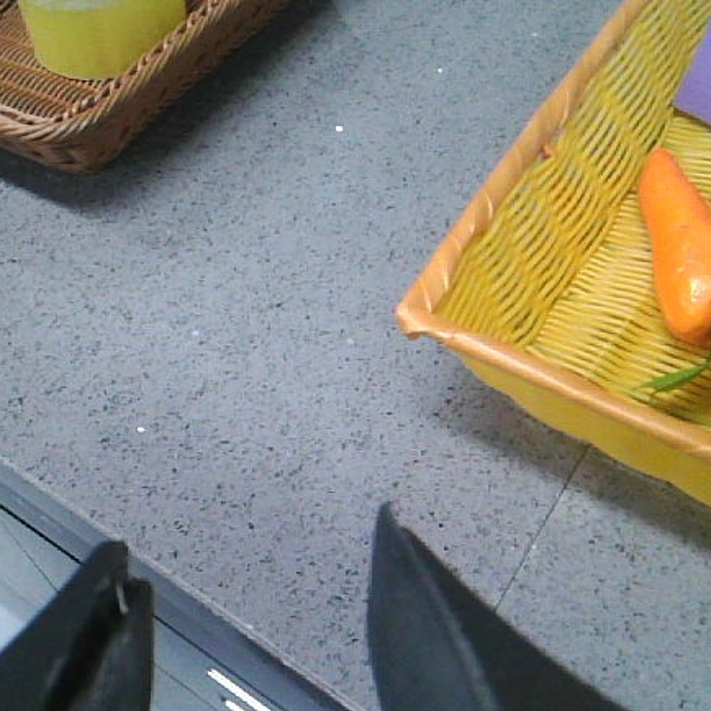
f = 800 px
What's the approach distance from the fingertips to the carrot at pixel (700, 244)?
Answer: 25 cm more.
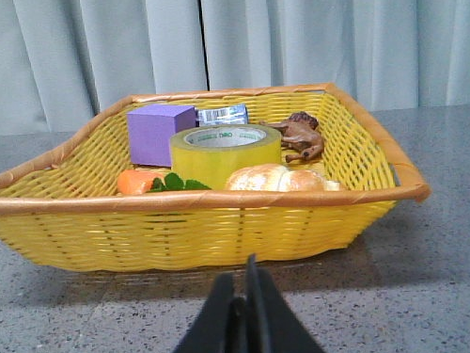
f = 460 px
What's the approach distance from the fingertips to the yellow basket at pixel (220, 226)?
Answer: 15 cm more.
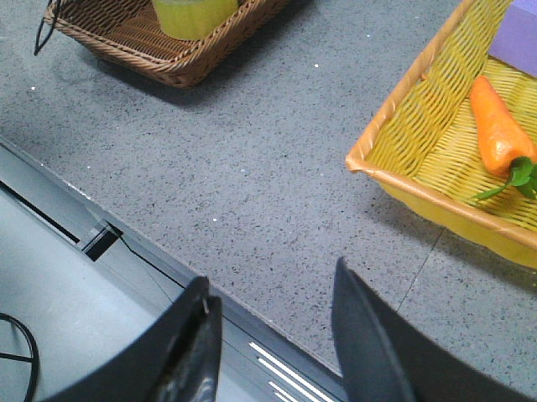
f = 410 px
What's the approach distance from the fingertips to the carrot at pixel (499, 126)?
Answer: 25 cm more.
